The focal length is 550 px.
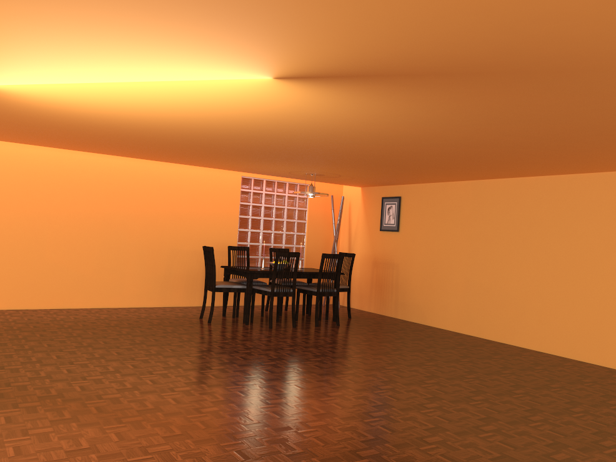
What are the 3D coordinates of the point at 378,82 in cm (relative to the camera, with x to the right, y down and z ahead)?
(33, -69, 259)

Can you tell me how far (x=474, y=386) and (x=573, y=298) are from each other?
1851 millimetres

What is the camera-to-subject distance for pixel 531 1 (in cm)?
165

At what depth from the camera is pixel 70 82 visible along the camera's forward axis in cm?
294

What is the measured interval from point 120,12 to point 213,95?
1119 millimetres

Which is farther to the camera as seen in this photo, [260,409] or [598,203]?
[598,203]

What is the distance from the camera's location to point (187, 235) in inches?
272

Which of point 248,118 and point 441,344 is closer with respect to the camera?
point 248,118

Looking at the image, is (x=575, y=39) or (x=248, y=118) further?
(x=248, y=118)

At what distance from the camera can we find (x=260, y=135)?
13.8 ft

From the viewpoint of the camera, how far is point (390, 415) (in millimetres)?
3106

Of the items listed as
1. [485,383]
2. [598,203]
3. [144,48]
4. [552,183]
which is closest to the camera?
[144,48]

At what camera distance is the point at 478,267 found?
19.9 ft

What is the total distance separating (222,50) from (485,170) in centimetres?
366

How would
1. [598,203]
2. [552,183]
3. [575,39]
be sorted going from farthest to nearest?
[552,183] → [598,203] → [575,39]

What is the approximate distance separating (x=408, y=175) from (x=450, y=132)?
7.99 feet

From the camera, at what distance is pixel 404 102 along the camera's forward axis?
2939 millimetres

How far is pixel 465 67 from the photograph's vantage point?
2295 millimetres

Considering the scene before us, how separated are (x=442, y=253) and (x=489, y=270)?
702 millimetres

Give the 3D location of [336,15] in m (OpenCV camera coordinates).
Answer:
(0.09, -0.72, 1.84)

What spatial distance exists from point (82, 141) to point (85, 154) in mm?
1230

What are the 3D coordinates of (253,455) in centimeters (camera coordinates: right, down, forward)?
(-24, 99, 242)

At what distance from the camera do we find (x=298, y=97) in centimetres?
296
